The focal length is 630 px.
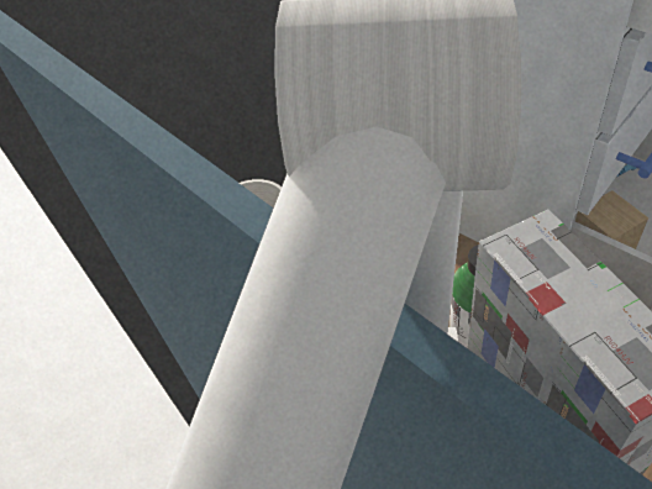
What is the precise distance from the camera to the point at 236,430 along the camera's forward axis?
20.3cm

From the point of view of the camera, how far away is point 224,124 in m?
1.137

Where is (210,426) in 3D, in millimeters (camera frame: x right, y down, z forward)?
(-38, 60, 209)

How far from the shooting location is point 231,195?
1.082 ft

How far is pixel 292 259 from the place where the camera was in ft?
0.692

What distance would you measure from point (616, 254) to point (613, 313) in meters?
0.242

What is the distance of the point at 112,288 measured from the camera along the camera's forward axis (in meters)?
1.155

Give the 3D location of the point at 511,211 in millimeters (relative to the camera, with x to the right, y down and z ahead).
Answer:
(199, -35, 659)

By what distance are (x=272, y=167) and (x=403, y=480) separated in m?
0.968

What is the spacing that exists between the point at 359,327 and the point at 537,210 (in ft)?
1.554

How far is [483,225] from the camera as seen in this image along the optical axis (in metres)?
0.706

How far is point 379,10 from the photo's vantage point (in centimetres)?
21.7

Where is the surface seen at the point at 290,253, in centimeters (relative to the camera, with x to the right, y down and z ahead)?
(-1.2, 0.3, 21.2)

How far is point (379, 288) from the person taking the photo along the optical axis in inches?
8.34

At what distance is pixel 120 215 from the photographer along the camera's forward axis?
518mm
